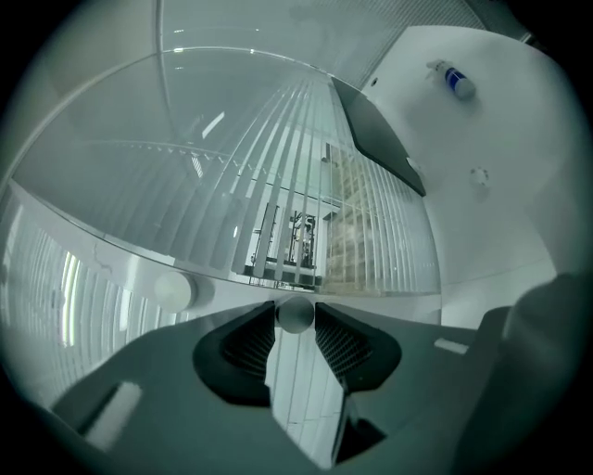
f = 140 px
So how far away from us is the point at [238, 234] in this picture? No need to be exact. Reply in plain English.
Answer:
The z-distance from the camera to the point at [238, 234] is 14cm.
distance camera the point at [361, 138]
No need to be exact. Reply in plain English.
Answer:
Seen from the camera, the point at [361, 138] lies at a depth of 23cm.
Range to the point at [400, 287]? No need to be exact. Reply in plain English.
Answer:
In camera coordinates, the point at [400, 287] has a depth of 19cm.
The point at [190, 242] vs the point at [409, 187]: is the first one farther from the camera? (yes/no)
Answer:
no
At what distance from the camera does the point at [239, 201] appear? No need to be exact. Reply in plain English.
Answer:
From the viewpoint of this photo, the point at [239, 201] is 16cm away.
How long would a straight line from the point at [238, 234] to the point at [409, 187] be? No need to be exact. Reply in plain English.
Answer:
The Euclidean distance from the point at [238, 234] to the point at [409, 187] measures 40cm.
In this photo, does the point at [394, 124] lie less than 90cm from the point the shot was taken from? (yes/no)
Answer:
yes
